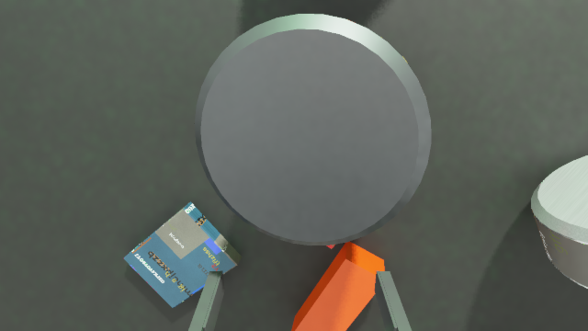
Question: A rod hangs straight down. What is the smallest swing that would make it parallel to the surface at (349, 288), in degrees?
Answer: 90 deg

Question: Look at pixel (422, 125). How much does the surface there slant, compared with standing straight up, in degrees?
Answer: 46 deg

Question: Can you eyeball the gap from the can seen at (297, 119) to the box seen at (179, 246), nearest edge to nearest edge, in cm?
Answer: 9 cm

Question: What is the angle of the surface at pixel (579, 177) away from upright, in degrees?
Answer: 0 deg

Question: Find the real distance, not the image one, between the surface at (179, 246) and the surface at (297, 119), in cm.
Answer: 19 cm

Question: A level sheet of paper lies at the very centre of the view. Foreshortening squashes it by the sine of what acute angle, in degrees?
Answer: 67 deg

